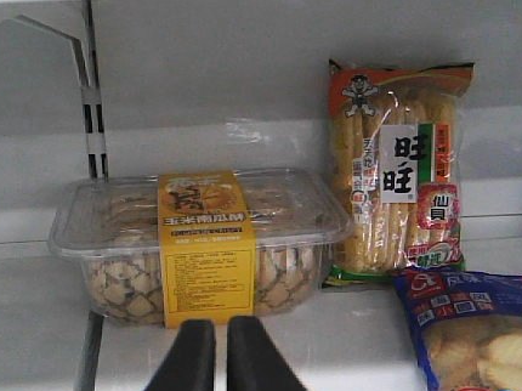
How far to go forward till I'm level with the blue biscuit pack near (515, 390)? Answer in cm. Reply in plain English.
Answer: The approach depth from the fingertips to the blue biscuit pack near (515, 390) is about 20.5cm.
How far to the left or right of where the gripper is pointing is the blue biscuit pack near (515, 390)? Answer in cm. Reply in plain English.
Answer: Centering the tool tip on the blue biscuit pack near (515, 390) calls for a sideways translation of 18.6cm right.
Up or down in the image to point at the blue biscuit pack near (515, 390)? Reply in plain English.
Answer: To point right at the blue biscuit pack near (515, 390), the image-frame shift for the gripper is down.
